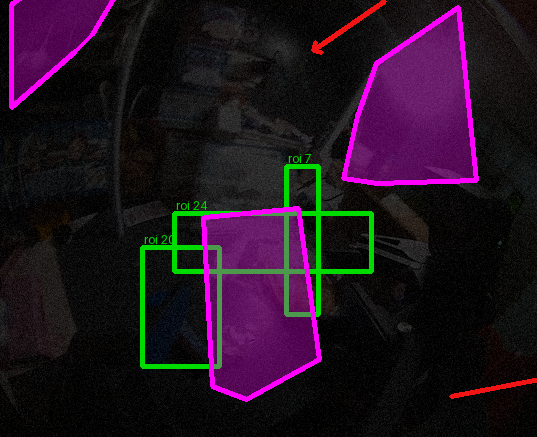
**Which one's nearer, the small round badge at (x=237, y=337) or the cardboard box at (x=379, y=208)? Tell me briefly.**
Closer: the small round badge

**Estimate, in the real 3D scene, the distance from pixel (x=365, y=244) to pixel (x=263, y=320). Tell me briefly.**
About 0.169 m, straight-line.

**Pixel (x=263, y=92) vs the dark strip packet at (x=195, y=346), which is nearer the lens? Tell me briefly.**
The dark strip packet at (x=195, y=346) is in front.

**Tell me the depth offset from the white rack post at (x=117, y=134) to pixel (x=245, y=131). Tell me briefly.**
0.186 m farther.

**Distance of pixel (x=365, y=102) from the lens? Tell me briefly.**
Depth: 0.622 m.

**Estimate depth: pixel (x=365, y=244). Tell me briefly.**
It's about 0.183 m away.

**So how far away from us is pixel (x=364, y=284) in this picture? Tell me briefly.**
Depth: 0.284 m.

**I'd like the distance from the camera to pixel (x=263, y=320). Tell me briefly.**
Roughly 0.263 m from the viewpoint.

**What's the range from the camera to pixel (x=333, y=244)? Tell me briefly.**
0.335 m or so.

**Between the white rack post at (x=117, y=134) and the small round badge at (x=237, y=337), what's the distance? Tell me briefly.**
roughly 0.275 m

